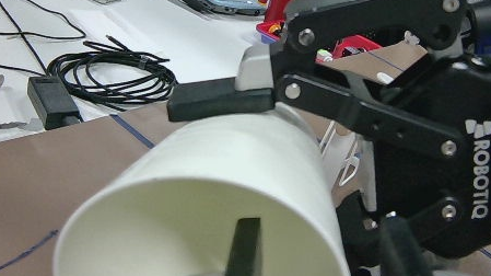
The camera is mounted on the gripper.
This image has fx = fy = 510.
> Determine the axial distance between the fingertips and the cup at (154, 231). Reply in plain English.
Only counting the approach direction, the cup at (154, 231) is forward of the fingertip plane by 0.017 metres.
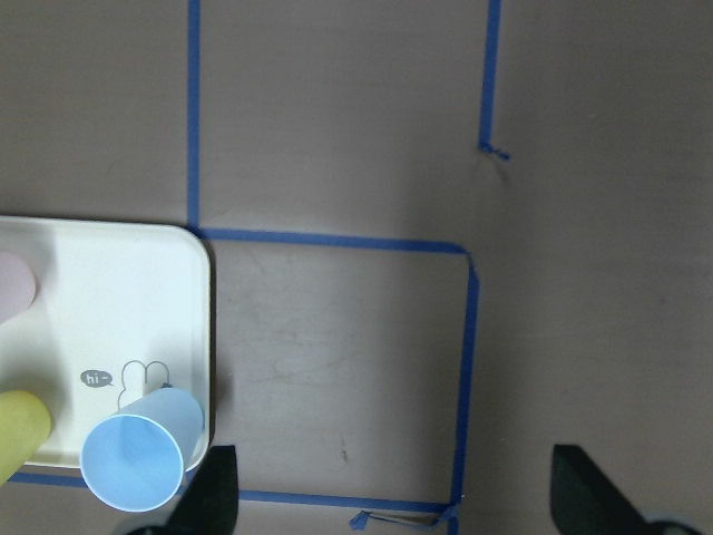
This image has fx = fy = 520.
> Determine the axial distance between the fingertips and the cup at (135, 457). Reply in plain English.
Only counting the approach direction, the cup at (135, 457) is forward of the fingertip plane by 0.256 metres.
